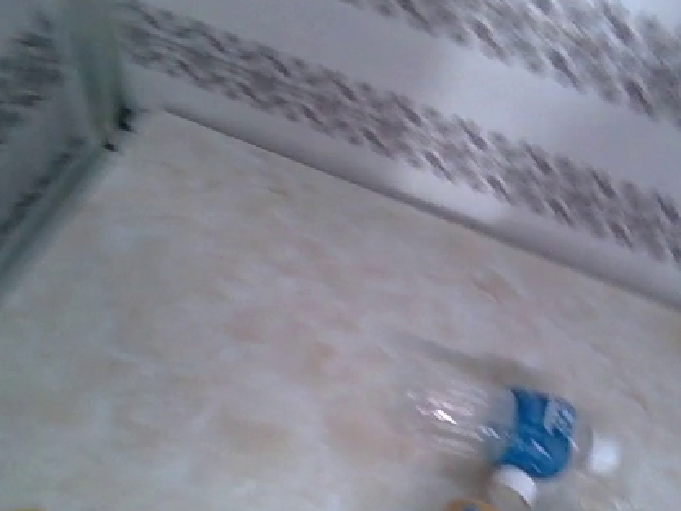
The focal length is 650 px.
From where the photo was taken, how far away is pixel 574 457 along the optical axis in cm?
44.4

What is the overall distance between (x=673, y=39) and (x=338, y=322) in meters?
0.321

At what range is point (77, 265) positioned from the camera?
531mm

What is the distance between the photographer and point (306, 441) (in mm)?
470

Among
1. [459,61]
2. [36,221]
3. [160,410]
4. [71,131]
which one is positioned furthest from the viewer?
[71,131]

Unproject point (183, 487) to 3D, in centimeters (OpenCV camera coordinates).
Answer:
(-10.9, 16.1, 43.9)

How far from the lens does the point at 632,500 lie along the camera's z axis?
477mm

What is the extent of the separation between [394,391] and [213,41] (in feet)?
1.098

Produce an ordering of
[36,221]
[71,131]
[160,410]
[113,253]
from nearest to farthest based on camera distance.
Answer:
[160,410]
[113,253]
[36,221]
[71,131]

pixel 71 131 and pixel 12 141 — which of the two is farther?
pixel 71 131

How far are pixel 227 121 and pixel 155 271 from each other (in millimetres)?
179

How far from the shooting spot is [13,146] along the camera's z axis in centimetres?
56.4

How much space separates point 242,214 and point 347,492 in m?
0.262

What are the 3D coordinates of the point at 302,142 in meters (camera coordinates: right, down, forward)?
(-0.035, -0.106, 0.627)

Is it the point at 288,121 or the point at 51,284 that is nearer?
the point at 51,284

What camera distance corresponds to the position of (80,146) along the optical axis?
643mm

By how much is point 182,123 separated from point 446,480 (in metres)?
0.412

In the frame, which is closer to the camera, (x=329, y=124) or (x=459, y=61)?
(x=459, y=61)

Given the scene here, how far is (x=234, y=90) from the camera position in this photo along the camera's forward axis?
607 millimetres

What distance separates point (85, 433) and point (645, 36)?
47.8 centimetres

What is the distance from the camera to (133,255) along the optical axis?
0.544 meters

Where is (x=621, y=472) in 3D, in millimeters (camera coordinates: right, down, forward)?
(226, 174, 490)

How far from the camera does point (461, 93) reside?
528 mm
